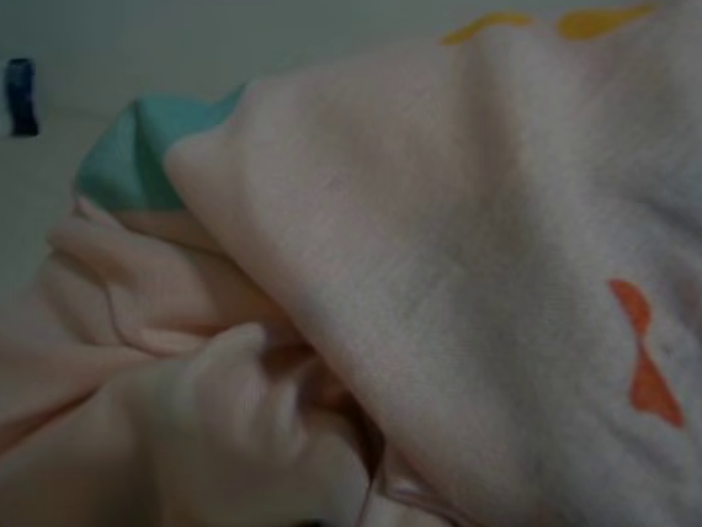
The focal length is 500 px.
range to the point at (394, 419)	6 cm.
the point at (439, 473) z distance from camera	6 cm.
distance from camera to the point at (399, 285)	7 cm.
the point at (439, 473)–the point at (286, 259) distance	3 cm.
the point at (526, 202) distance from lens	6 cm.
camera depth of the point at (286, 259)	7 cm.
the point at (386, 216) camera range	7 cm.
direct distance the point at (479, 177)–the point at (399, 285)	2 cm.
